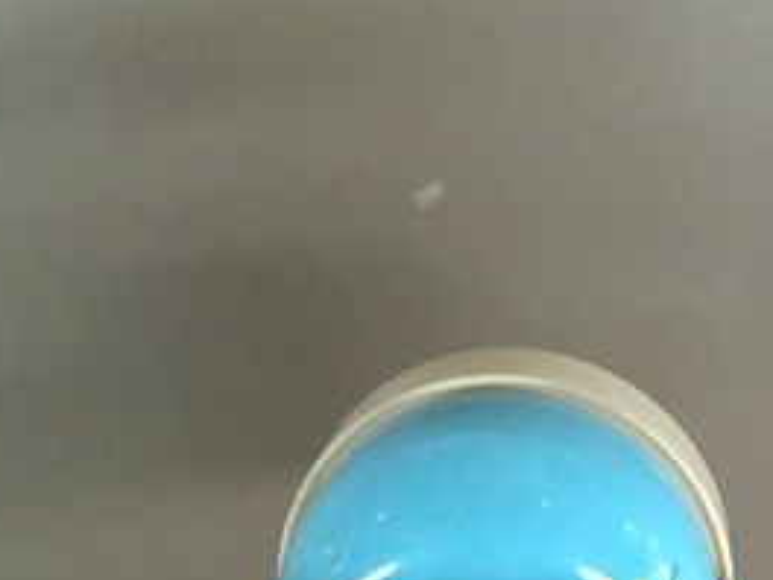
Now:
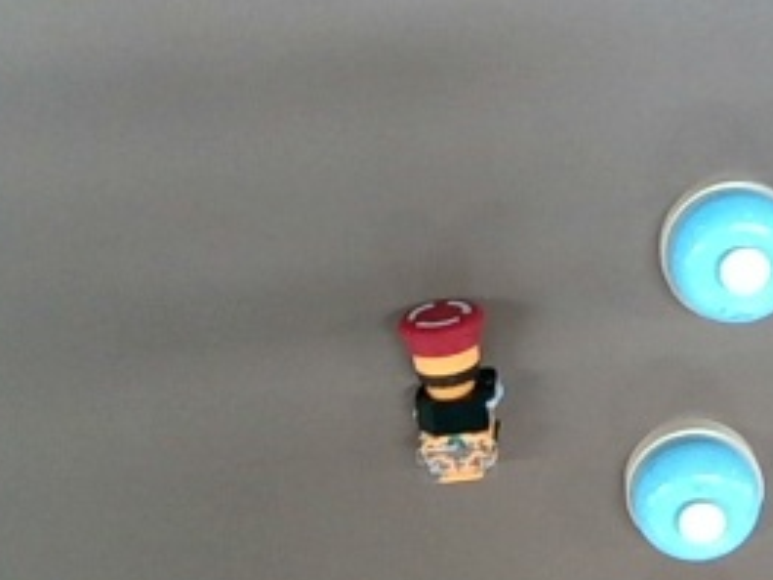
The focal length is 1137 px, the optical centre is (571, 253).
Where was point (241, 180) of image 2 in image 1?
hidden
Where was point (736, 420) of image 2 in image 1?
out of view
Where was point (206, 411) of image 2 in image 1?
out of view
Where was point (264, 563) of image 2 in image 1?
out of view
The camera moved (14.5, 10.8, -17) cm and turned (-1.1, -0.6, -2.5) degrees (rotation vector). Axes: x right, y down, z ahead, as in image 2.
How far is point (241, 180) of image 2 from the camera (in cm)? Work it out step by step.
Match in image 1: hidden, so can't triangulate
Depth ~ 50.2 cm
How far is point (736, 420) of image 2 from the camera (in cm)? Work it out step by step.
Match in image 1: out of view, so can't triangulate
Depth ~ 53.1 cm
